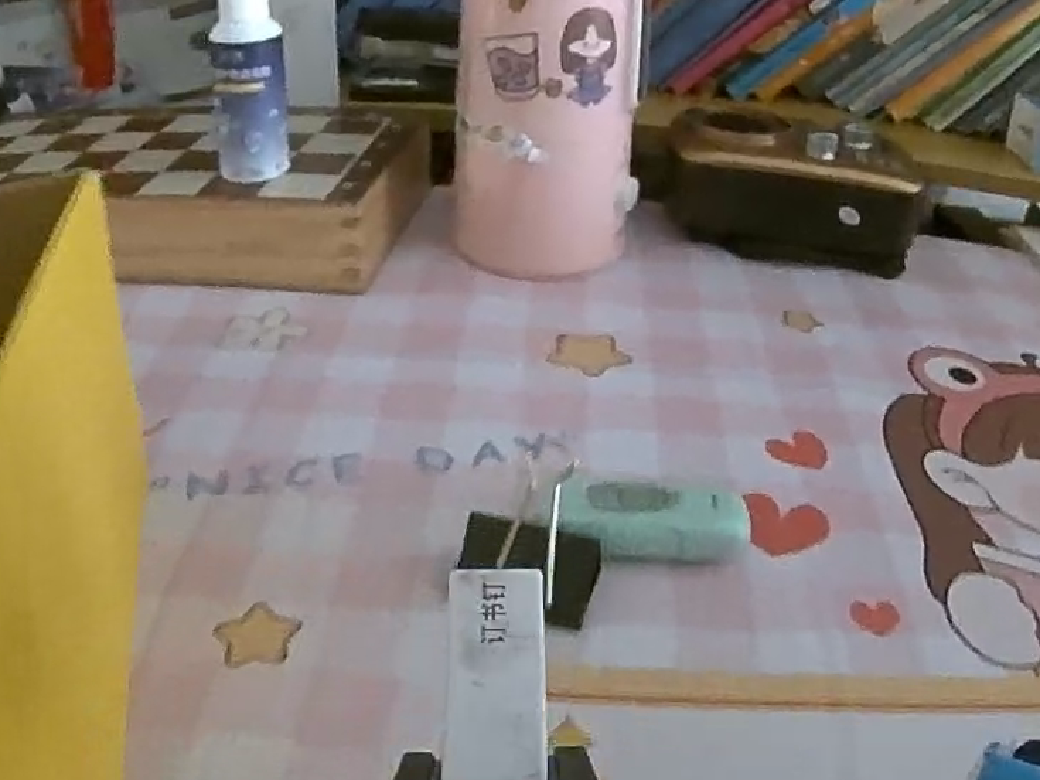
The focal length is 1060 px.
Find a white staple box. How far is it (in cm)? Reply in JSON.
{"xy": [497, 721], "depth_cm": 14.1}
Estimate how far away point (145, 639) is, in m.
0.300
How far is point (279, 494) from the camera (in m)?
0.356
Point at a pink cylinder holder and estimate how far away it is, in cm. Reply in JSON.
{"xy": [553, 98], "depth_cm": 43.5}
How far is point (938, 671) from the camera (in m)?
0.298
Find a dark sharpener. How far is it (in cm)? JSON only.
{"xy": [798, 183], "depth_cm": 49.1}
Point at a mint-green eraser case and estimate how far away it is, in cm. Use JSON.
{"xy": [657, 523], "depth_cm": 32.3}
